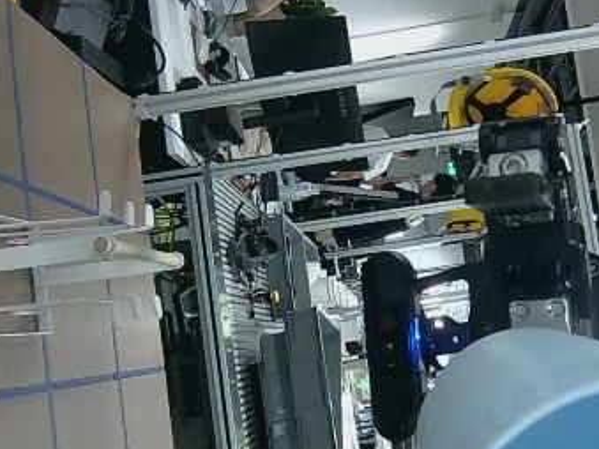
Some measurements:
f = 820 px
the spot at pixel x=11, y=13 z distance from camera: 105.2cm
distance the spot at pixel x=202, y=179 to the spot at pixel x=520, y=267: 184.0cm
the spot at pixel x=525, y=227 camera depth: 24.6cm
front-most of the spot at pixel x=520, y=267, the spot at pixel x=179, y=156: the spot at pixel x=520, y=267
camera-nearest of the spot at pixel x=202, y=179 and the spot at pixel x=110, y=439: the spot at pixel x=110, y=439
